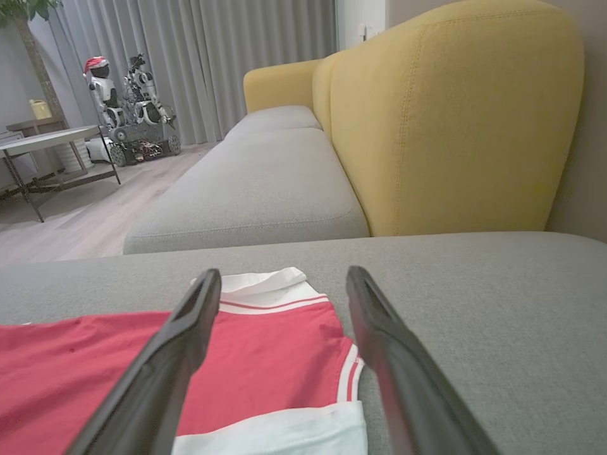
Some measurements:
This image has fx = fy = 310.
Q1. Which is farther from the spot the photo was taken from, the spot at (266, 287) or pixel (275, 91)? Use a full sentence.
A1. When the spot at (266, 287) and pixel (275, 91) are compared by camera distance, the farther is pixel (275, 91).

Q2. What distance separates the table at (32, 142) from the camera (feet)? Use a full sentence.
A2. The distance between the camera and the table at (32, 142) comes out to 5.7 feet.

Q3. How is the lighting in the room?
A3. The room is lit with soft, even light.

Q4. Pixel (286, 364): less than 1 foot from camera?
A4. yes

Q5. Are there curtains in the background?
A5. Yes, grey curtains.

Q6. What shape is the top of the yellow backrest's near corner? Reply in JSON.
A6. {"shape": "rounded"}

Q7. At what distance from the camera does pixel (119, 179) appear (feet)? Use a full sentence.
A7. Along the camera's viewing axis, pixel (119, 179) is 8.1 feet out.

